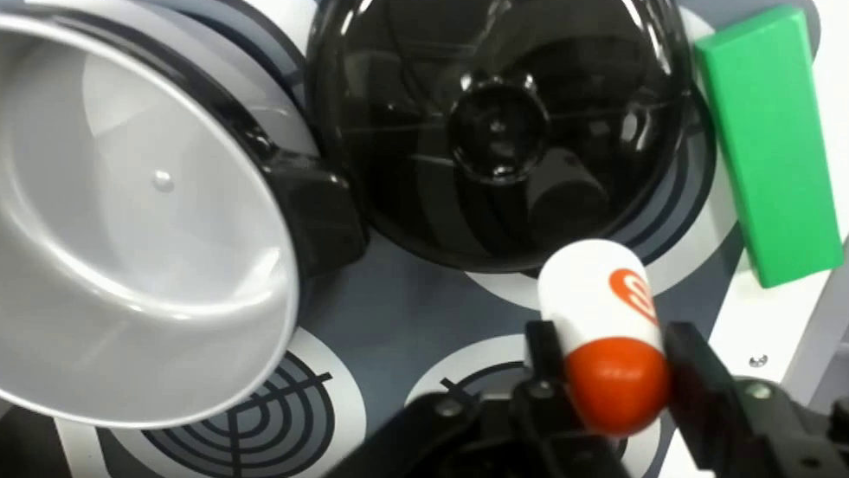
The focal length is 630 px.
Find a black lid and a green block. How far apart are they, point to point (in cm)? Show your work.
Black lid: pixel (431, 68), depth: about 19.4 cm
Green block: pixel (775, 154), depth: about 20.3 cm
Gap across the image: about 11.2 cm
Depth gap = 20.3 - 19.4 = 0.9 cm
Total distance = sqrt(gap across the image^2 + depth gap^2) = sqrt(11.2^2 + 0.9^2) = 11.2 cm
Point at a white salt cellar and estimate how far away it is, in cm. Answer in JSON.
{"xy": [594, 286], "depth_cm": 17.6}
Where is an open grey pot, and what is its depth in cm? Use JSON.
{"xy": [208, 345], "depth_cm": 23.5}
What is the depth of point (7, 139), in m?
0.22
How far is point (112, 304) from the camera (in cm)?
24.3
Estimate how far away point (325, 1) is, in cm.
19.5
